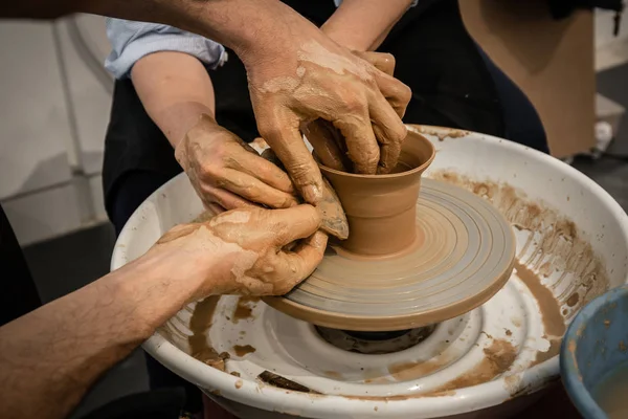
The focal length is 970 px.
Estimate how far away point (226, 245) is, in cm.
82.2
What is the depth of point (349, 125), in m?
0.855
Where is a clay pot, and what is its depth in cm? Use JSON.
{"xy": [383, 201], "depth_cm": 87.8}
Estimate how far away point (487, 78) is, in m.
1.168
